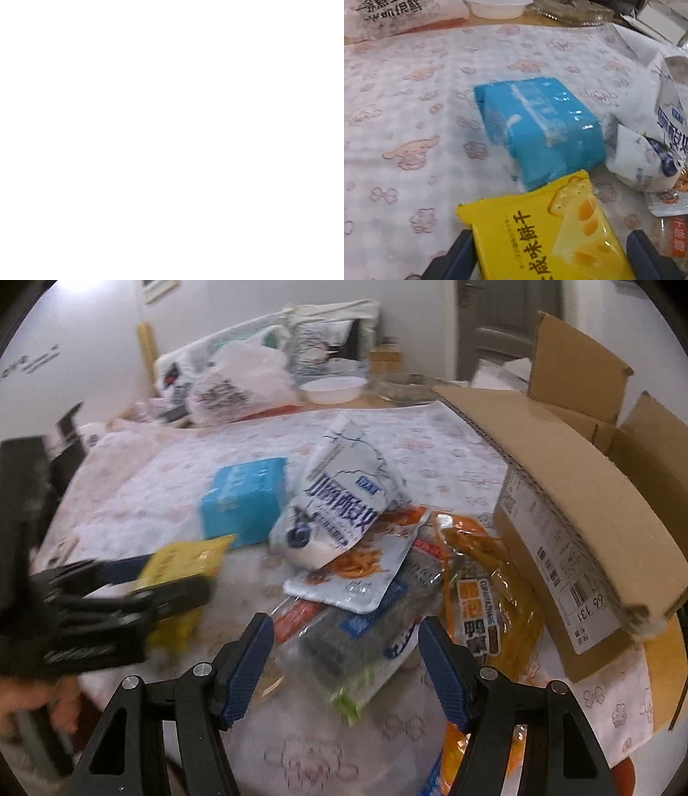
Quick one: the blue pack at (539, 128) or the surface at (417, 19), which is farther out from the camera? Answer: The surface at (417, 19), by depth.
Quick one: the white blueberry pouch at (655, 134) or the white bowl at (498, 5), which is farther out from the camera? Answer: The white bowl, by depth.
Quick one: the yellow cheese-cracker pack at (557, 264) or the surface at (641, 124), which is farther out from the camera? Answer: The surface at (641, 124), by depth.
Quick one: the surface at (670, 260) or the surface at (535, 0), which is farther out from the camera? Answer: The surface at (535, 0), by depth.
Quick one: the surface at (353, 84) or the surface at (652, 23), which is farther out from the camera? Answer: The surface at (652, 23), by depth.
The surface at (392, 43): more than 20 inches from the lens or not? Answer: no
